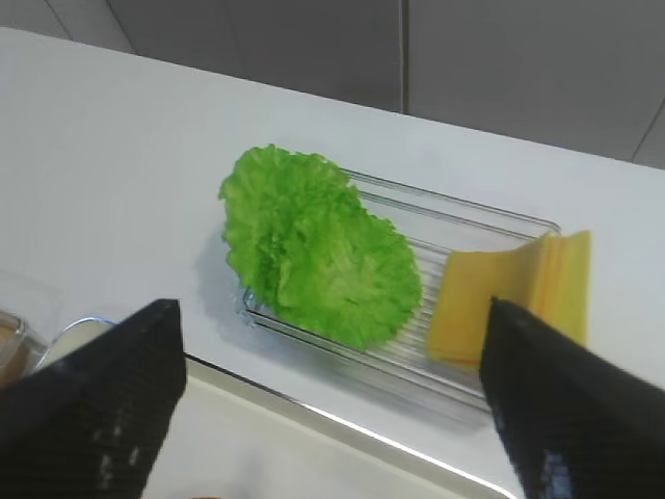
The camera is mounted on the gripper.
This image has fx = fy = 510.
Question: Current distance from fingertips to the lettuce?
Answer: About 25.7 cm straight-line.

